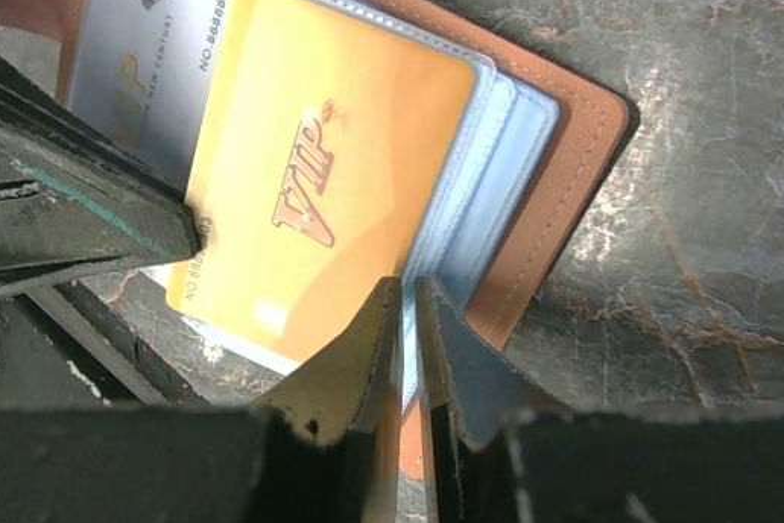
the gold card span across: 2.1 inches.
